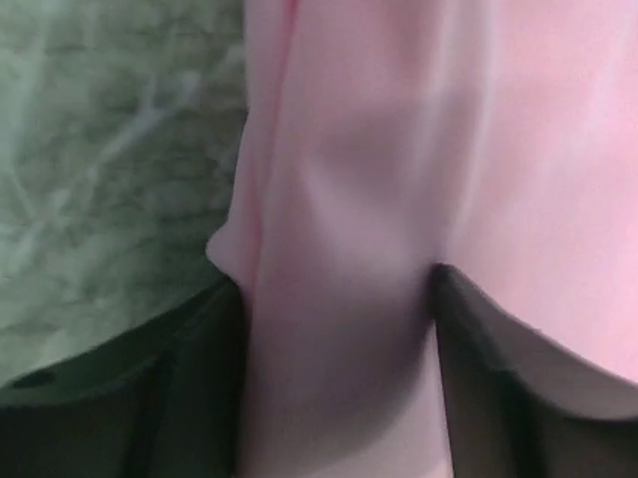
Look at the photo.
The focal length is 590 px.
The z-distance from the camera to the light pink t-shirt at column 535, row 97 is 0.137 m.
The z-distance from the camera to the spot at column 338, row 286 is 0.121 m.
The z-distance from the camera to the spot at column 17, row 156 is 0.122 m.
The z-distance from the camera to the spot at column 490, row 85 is 0.128 m.
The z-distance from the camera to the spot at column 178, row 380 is 0.090 m.
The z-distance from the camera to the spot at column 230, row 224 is 0.139 m.
